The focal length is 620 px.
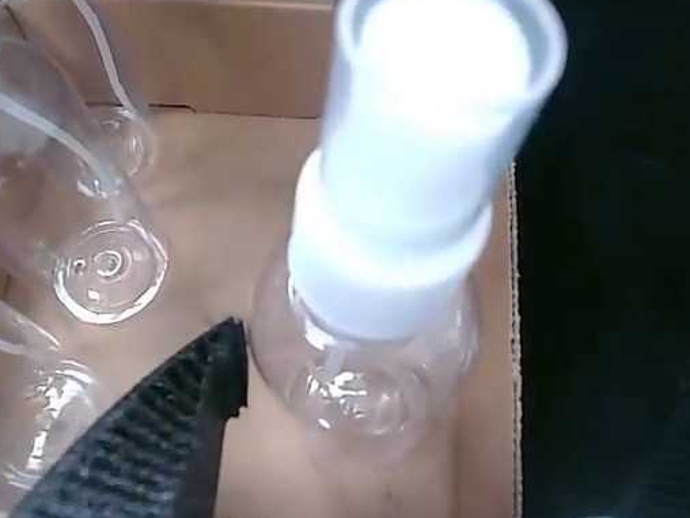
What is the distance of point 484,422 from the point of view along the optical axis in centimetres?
15.1

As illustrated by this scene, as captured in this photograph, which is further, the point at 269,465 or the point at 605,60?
the point at 605,60

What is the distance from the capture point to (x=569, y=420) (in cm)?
17.8

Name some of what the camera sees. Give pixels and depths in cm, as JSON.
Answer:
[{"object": "box floor", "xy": [223, 231], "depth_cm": 20.6}]

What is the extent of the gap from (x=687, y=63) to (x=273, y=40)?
5.75 inches

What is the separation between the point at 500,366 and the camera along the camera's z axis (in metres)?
0.143

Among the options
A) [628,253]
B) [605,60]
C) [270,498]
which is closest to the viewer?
[270,498]

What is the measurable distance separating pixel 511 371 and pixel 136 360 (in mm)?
115

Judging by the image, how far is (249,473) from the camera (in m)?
0.176

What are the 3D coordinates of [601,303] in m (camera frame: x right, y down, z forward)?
(0.077, 0.014, 0.192)

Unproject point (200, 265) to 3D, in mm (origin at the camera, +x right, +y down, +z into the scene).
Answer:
(-48, 2, 201)

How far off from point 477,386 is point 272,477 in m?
0.064

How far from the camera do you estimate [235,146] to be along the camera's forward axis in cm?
21.9

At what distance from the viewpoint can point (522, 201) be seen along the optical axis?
20.7 centimetres

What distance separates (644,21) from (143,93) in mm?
185

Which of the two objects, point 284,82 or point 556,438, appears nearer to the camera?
point 556,438

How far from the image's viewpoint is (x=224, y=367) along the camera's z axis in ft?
0.382

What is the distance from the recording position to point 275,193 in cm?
21.1
